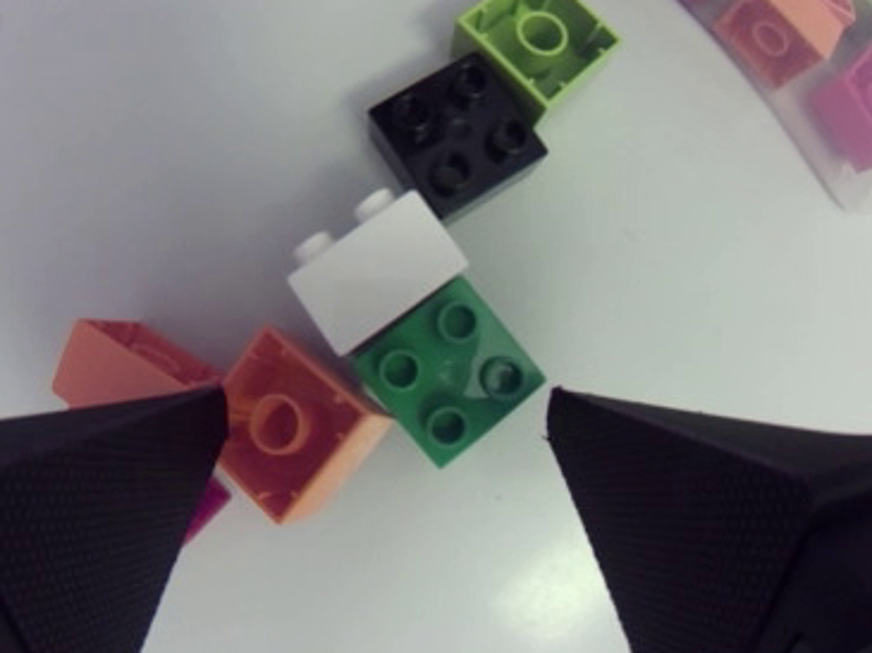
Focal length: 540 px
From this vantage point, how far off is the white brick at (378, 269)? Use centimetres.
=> It's 11 centimetres away.
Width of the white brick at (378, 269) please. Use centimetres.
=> Probably around 2 centimetres.
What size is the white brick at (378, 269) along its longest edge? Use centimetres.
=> 3 centimetres or so.
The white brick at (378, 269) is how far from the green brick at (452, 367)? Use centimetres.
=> Approximately 3 centimetres.
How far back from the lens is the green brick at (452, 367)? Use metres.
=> Close to 0.12 metres.
